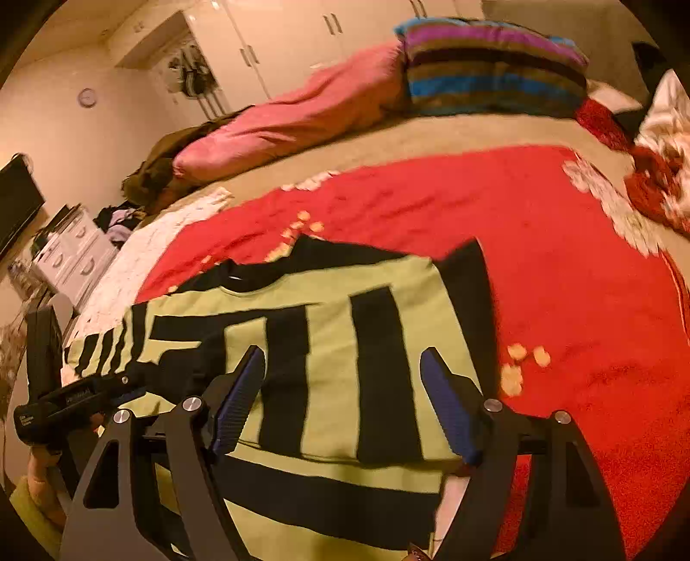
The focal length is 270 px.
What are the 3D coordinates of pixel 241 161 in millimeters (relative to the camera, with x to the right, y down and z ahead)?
(-318, -383, 721)

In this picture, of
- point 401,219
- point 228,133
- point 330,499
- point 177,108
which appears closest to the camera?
point 330,499

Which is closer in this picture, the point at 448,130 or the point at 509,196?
the point at 509,196

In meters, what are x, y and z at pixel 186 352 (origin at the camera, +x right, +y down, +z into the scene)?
(-0.179, 0.079, 0.258)

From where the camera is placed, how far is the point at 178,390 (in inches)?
9.01

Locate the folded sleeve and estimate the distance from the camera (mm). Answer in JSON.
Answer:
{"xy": [345, 354], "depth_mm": 214}

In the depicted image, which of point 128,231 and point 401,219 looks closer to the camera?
point 401,219

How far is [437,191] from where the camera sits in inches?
12.93

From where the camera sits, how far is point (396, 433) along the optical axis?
0.485ft

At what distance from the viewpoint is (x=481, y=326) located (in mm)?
175

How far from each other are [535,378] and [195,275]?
0.446 m

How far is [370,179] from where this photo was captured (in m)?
0.396

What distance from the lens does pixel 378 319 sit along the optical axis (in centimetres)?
22.4

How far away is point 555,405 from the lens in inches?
4.92

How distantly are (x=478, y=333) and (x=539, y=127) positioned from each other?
632 mm

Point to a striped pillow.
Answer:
(487, 69)

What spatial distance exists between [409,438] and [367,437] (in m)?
0.030

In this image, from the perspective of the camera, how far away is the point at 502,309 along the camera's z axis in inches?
7.69

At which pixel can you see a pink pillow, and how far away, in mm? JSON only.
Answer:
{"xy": [293, 125], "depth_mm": 638}

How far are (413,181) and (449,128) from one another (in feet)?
1.035
